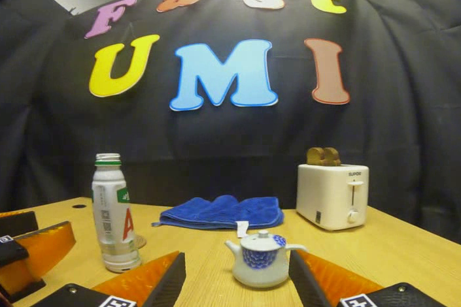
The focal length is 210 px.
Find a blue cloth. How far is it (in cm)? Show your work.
Position in the image: (200, 213)
Endpoints: (163, 212), (282, 212)
Span in the image = 282 - 163 = 119 px
True span ≈ 31.9 cm
Depth = focal length × true span / span in the image = 210 × 31.9 / 119 = 56.3 cm
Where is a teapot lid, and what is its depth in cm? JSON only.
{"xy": [261, 241], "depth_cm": 24.6}
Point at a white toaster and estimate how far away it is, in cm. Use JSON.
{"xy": [333, 185], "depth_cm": 42.0}
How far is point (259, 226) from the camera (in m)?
0.485
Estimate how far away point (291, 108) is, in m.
0.650
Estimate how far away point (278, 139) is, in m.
0.660
